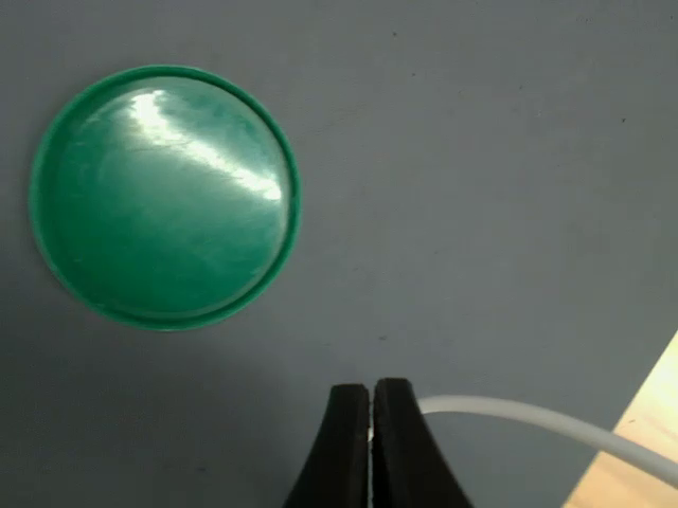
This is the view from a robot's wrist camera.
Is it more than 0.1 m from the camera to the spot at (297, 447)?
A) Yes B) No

A)

